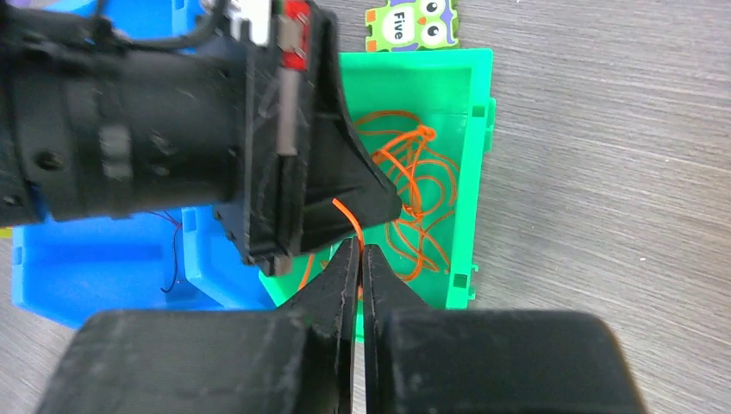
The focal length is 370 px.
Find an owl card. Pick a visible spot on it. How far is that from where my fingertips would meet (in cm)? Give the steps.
Where the fingertips would meet: at (359, 250), depth ≈ 14.9 cm
Owl card: at (412, 25), depth ≈ 27.6 cm
Ahead = object depth − fingertip depth = 27.6 − 14.9 = 12.7 cm
Right of the fingertips ≈ 3.6 cm
Down from the fingertips ≈ -15.3 cm
Total distance = √(ahead² + right² + down²) = √(12.7² + 3.6² + (-15.3)²) = 20.2 cm
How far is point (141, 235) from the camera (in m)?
0.32
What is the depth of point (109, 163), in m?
0.11
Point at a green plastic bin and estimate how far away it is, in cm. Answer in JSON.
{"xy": [433, 84], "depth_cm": 22.7}
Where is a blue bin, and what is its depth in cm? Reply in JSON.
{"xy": [95, 265], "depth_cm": 28.1}
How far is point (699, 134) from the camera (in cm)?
23.1
